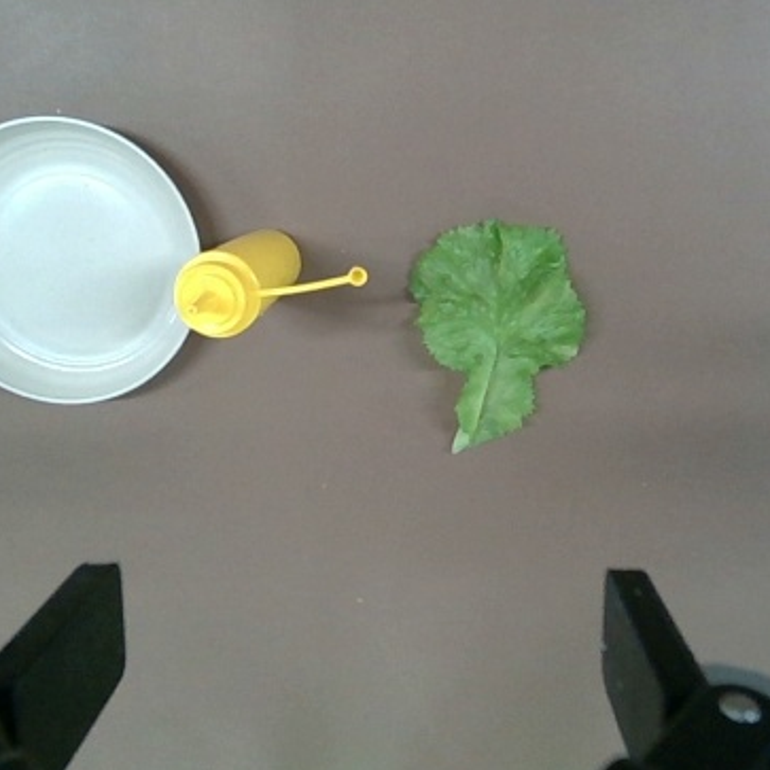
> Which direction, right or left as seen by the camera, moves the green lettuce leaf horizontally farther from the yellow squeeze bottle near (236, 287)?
Right
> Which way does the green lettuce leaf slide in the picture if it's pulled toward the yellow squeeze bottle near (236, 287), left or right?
Left
